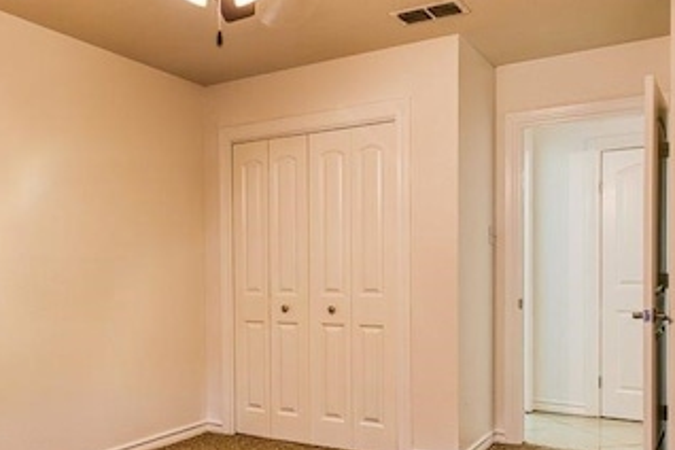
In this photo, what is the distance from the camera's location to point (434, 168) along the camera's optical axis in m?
3.72

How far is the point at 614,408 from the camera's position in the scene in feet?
16.5

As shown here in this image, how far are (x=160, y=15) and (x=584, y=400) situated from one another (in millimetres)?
4150

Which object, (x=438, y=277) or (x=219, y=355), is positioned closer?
(x=438, y=277)

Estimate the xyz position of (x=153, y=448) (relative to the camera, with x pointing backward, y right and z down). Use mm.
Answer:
(-3843, -1148, 1395)

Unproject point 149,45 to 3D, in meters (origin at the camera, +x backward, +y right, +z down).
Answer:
(-3.68, -1.07, -1.00)

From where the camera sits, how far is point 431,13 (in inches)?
133

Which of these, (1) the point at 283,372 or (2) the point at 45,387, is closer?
(2) the point at 45,387

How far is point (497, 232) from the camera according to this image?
4.24 meters

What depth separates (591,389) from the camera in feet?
16.8

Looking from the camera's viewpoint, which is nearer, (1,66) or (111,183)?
(1,66)

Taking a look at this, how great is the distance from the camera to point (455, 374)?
11.8 feet

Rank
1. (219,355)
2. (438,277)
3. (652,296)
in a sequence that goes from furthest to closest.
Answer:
(219,355) > (438,277) > (652,296)

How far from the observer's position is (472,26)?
3591mm

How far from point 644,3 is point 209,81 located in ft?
8.44

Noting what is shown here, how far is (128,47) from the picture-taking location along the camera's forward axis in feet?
12.2

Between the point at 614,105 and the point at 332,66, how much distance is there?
1645mm

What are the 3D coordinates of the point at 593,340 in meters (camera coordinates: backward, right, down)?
(-5.14, 1.96, 0.91)

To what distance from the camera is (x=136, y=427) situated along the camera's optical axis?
3772mm

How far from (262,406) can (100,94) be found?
2.20m

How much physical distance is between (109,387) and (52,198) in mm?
1129

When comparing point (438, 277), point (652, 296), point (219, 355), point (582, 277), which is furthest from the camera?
point (582, 277)

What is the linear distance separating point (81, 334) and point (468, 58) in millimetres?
2678
